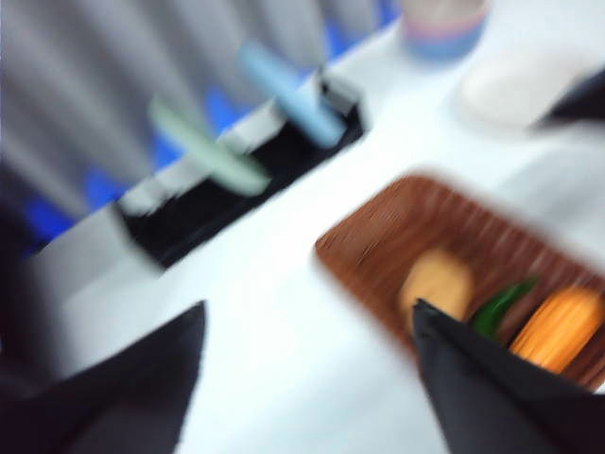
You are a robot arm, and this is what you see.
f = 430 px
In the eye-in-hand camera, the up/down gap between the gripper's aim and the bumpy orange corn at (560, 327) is 14.6 cm down.
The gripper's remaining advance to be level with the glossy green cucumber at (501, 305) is 26.7 cm.
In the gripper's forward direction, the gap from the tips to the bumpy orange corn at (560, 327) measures 21.4 cm.
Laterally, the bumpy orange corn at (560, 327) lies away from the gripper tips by 22.3 cm to the right.
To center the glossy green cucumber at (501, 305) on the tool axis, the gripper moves 19.4 cm to the right and 15.5 cm down.
